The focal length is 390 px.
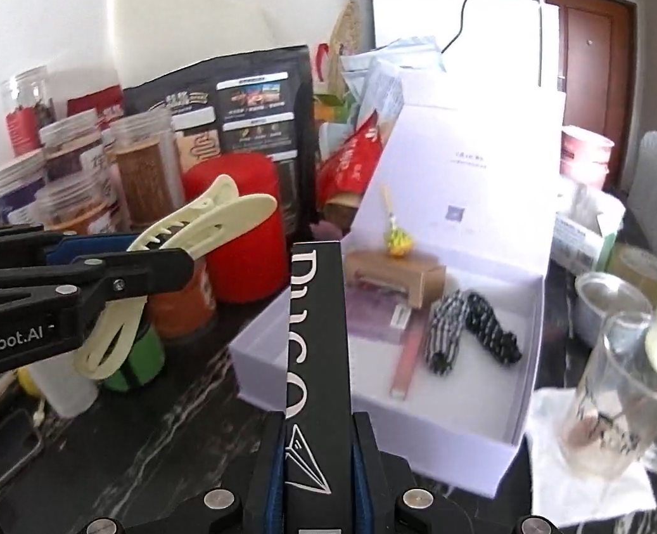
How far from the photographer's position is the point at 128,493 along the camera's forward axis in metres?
0.23

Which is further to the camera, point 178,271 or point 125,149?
point 125,149

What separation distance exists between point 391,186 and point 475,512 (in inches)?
14.01

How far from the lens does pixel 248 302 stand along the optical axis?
16.97 inches

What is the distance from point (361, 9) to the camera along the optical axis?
1.02m

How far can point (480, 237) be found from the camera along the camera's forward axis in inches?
15.38

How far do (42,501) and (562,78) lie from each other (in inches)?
163.81

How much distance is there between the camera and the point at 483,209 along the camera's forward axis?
15.90 inches

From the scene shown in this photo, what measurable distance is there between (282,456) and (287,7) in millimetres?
881

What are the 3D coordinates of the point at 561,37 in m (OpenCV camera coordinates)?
(2.147, -2.222, 2.706)

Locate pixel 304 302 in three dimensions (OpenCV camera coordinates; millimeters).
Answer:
(-8, 11, 127)

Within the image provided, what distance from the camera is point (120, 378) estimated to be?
1.007 feet

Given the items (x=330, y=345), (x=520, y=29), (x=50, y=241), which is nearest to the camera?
(x=330, y=345)

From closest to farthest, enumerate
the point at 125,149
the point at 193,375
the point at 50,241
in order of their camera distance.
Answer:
the point at 50,241 → the point at 125,149 → the point at 193,375

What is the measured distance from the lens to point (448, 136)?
466 mm

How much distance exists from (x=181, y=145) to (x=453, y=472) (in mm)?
448

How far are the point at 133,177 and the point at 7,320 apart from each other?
0.871 ft

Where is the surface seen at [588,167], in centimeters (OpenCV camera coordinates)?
(35.8, -15.1, 44.5)

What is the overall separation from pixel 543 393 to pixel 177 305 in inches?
13.54

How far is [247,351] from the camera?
305 millimetres

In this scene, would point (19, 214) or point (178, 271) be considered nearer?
point (178, 271)

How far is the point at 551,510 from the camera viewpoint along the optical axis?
19.9 cm

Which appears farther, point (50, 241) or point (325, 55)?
point (325, 55)
